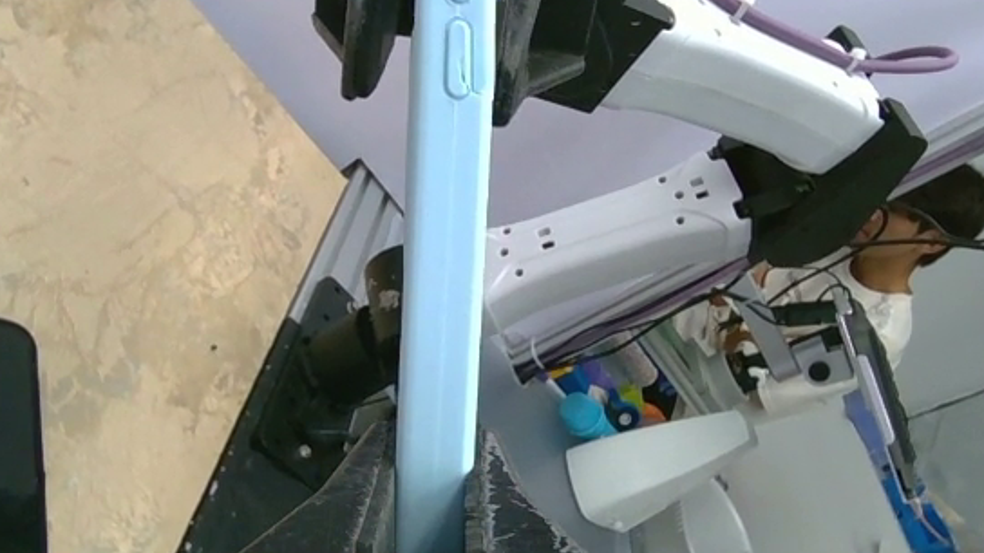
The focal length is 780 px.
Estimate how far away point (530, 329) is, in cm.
91.7
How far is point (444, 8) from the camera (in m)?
0.113
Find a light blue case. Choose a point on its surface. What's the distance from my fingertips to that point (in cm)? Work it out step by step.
Where the fingertips would meet: pixel (434, 440), depth ~ 14.8 cm
Light blue case: pixel (451, 33), depth ~ 11.3 cm
Forward = object depth - fingertip depth = 11.3 - 14.8 = -3.5 cm
Right of the fingertips ~ 0.4 cm
Down from the fingertips ~ -6.5 cm
Distance = sqrt(forward**2 + right**2 + down**2) = sqrt((-3.5)**2 + 0.4**2 + (-6.5)**2) = 7.4 cm
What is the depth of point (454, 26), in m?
0.113
